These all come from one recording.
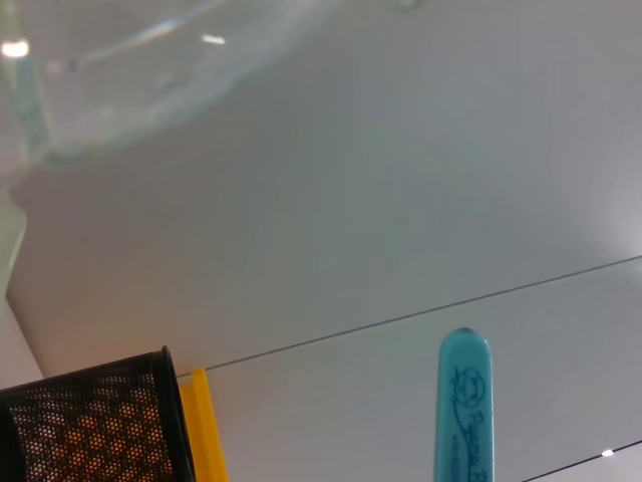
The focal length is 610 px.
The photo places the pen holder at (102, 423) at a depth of 318mm.
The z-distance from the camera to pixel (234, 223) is 469mm.
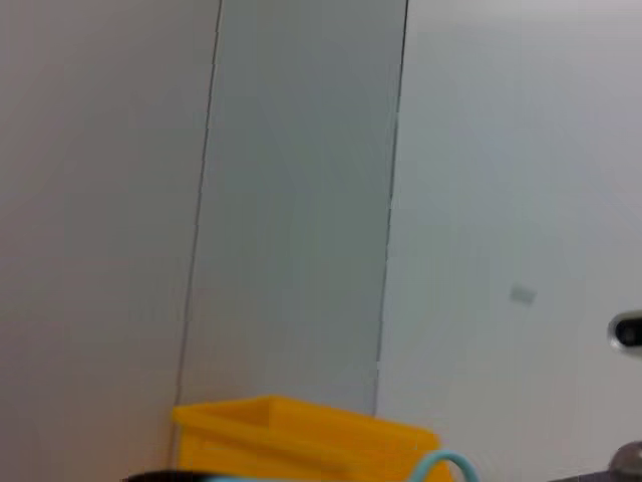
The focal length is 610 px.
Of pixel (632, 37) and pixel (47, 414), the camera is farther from pixel (632, 37).
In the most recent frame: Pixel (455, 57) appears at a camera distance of 914mm.
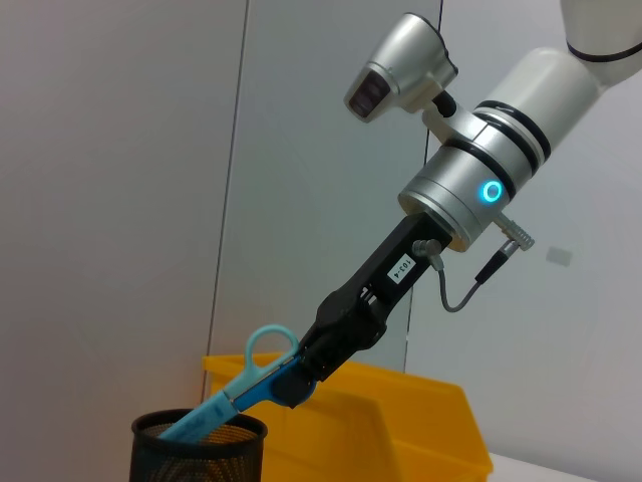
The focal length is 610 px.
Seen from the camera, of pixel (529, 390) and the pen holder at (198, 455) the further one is pixel (529, 390).
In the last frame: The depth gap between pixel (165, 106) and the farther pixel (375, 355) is 317mm.
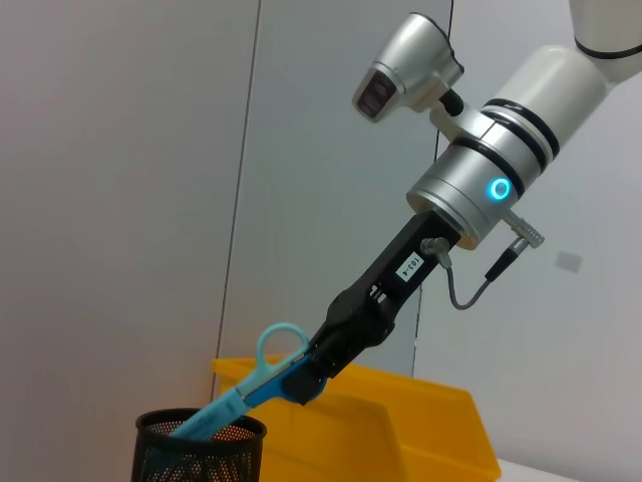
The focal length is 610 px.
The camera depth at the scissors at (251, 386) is 391mm.
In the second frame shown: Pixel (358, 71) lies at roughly 831mm from the camera.
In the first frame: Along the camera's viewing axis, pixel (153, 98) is 394mm out.
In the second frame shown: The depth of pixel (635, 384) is 739mm.
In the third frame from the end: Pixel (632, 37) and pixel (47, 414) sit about 800mm from each other.
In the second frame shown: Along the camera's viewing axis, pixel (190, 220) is 576mm out.
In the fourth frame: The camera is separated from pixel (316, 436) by 478mm.
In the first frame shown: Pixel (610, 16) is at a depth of 459mm.
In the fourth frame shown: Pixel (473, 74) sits 902mm from the camera.
